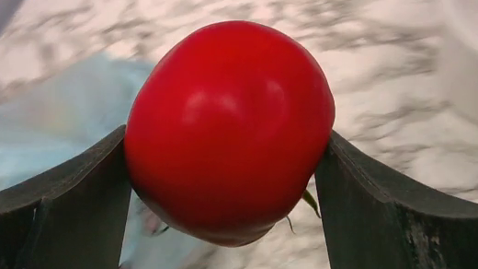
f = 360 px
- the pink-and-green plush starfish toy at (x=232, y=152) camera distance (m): Not in frame.
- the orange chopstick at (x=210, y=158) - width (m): Not found.
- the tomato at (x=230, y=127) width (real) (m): 0.065
